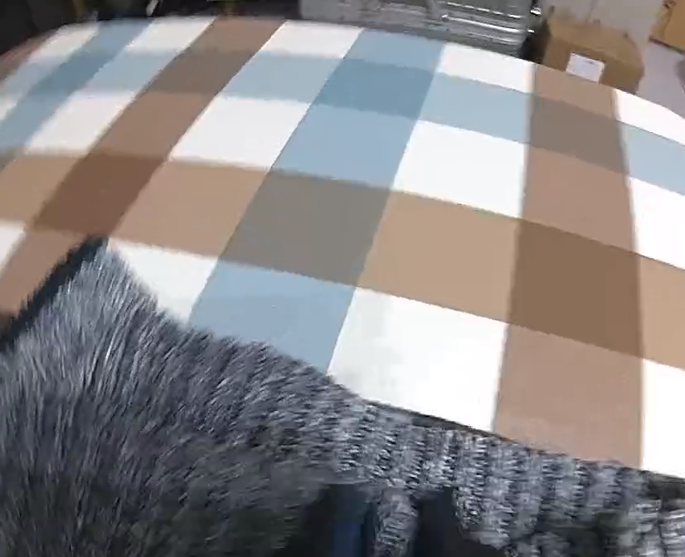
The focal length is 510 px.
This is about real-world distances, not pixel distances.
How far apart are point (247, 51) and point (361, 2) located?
0.72 m

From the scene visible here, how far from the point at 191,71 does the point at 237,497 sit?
0.972 ft

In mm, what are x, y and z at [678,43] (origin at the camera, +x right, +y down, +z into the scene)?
(1031, -816, 1276)

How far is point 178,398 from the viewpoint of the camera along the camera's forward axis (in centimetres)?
15.0

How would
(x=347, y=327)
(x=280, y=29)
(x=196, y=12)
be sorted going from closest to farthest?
(x=347, y=327), (x=280, y=29), (x=196, y=12)

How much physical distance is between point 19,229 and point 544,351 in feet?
0.91

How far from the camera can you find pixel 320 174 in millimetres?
254

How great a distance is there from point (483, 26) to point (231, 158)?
83.0cm

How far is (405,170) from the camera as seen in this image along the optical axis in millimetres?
253

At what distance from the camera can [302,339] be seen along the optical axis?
196mm

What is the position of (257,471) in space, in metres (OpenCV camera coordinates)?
(-0.024, 0.052, 0.133)

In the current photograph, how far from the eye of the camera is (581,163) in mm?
258

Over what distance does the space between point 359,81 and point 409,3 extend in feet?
2.43

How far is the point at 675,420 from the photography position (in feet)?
0.54

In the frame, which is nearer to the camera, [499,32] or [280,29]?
[280,29]

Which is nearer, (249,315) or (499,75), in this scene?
(249,315)

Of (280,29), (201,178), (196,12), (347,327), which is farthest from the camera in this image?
(196,12)

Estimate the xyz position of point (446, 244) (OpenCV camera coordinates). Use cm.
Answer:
(4.5, -1.5, 22.2)

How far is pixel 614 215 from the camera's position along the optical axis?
0.23 m

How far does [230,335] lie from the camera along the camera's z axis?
0.653ft

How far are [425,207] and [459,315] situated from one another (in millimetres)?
61

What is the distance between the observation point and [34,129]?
309 millimetres

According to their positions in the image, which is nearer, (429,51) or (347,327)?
(347,327)
